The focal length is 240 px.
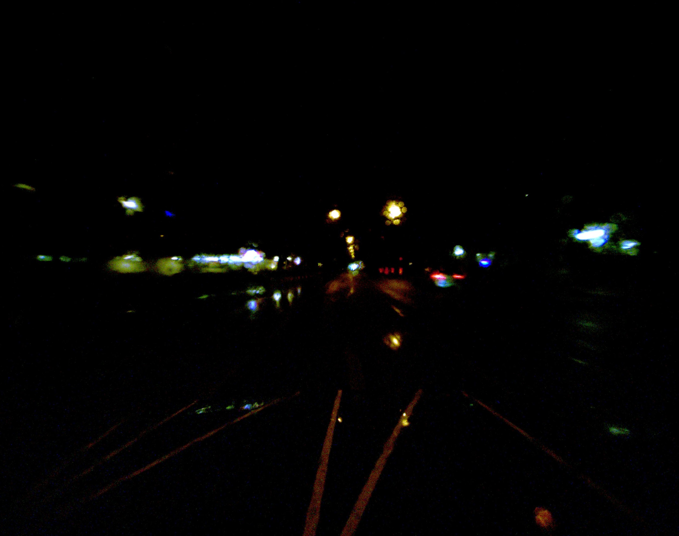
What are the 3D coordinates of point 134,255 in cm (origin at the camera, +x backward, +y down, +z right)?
(-2638, -170, -2278)

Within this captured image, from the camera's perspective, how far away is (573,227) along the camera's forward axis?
34230 millimetres

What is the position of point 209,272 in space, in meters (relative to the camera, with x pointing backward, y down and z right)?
(-35.06, 0.28, -19.33)

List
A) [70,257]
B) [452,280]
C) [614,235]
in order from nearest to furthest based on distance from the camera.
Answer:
[452,280]
[70,257]
[614,235]

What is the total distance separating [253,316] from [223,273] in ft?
82.2

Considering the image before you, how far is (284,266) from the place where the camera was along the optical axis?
33.1 meters

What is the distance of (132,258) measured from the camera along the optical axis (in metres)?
28.0

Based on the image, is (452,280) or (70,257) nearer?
(452,280)

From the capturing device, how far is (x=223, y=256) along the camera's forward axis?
33.5 metres

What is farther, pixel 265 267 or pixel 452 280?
pixel 265 267

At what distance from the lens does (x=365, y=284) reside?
24892 mm

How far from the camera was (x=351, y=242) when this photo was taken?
63373mm

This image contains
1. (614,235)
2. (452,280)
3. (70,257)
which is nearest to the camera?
(452,280)

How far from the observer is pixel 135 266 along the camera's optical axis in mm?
27977

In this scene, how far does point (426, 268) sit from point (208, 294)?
41.5 m

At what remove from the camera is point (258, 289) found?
18446 millimetres

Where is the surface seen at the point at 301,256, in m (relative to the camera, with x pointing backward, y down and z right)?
(-39.49, -2.26, -6.48)

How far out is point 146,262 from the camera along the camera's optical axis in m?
29.2

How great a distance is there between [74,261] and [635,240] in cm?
6612

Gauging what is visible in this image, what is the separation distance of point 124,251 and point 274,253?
1726 centimetres

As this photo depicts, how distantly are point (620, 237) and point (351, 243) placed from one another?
47.1m

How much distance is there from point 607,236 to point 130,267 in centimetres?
6144
